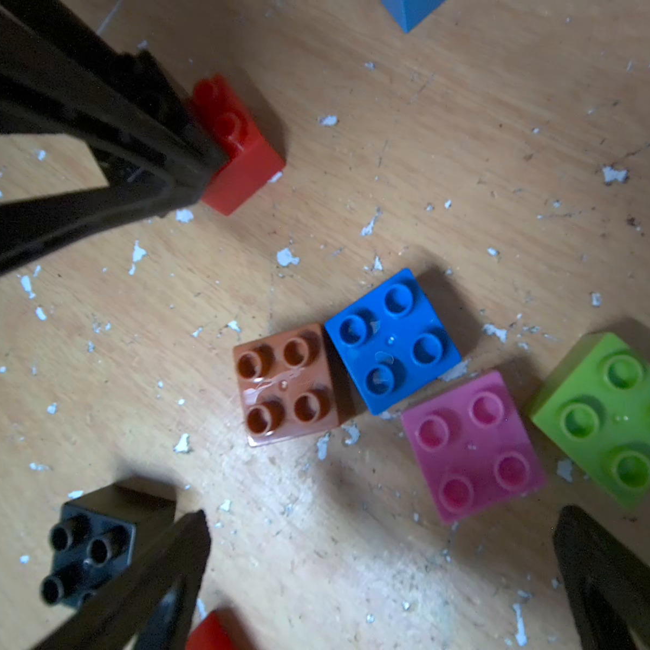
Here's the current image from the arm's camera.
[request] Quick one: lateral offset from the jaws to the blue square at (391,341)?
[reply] Right: 0.2 inches
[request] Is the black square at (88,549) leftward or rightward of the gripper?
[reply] Left
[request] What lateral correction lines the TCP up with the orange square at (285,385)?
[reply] Left: 1.1 inches
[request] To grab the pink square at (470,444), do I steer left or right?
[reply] Right
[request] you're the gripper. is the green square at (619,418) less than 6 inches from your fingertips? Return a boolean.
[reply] True
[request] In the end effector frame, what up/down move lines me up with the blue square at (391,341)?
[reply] Up: 1.3 inches
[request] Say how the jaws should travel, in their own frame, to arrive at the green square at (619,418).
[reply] Right: 2.6 inches, then up: 0.9 inches, then forward: 0.5 inches
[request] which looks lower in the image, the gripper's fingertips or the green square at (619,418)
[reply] The gripper's fingertips
